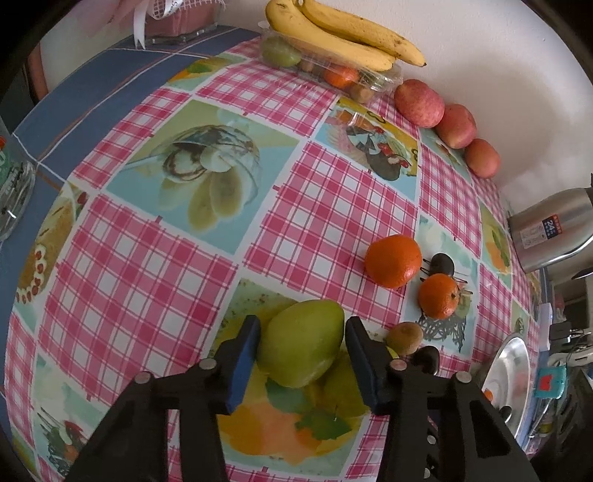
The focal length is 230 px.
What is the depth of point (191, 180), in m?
0.137
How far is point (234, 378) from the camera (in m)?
0.073
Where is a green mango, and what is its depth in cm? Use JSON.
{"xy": [302, 343], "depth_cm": 10.1}
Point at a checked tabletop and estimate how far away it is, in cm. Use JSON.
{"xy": [156, 260], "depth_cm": 11.7}
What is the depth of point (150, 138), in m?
0.134
